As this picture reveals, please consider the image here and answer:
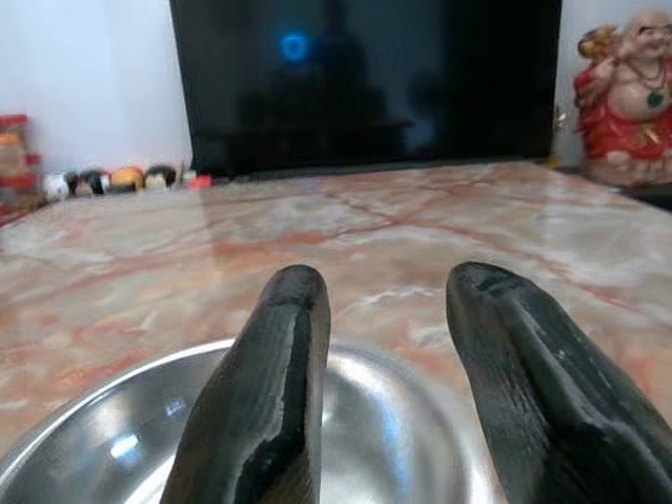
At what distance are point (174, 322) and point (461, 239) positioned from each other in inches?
11.85

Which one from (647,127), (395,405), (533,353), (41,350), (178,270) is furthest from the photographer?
(647,127)

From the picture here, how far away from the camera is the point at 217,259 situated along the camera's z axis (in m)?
0.520

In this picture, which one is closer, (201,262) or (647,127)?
(201,262)

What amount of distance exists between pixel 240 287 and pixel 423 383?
27.3 cm

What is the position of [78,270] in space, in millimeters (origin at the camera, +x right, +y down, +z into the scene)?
(-280, 21, 527)

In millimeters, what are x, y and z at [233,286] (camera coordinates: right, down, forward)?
(-95, 32, 449)

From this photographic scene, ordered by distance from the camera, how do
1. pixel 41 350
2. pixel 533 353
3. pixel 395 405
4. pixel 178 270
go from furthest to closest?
1. pixel 178 270
2. pixel 41 350
3. pixel 395 405
4. pixel 533 353

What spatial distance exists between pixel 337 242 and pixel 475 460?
38.4 cm

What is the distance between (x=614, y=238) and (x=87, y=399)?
0.486 m

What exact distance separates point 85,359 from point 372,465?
0.244 m

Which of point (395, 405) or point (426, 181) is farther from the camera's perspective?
point (426, 181)

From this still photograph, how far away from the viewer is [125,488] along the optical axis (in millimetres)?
205

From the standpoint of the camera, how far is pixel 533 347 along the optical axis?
6.7cm

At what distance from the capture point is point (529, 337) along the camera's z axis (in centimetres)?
6.9

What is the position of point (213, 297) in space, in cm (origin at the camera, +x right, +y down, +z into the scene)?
(-10.8, 4.0, 42.9)

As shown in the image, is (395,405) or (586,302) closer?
(395,405)

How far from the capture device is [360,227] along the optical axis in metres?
0.583

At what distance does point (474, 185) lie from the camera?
0.737 m

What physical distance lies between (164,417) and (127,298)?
0.244 meters

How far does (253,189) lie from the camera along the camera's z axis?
33.32 inches

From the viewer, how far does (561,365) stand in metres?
0.064

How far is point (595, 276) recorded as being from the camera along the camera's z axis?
41.1 centimetres
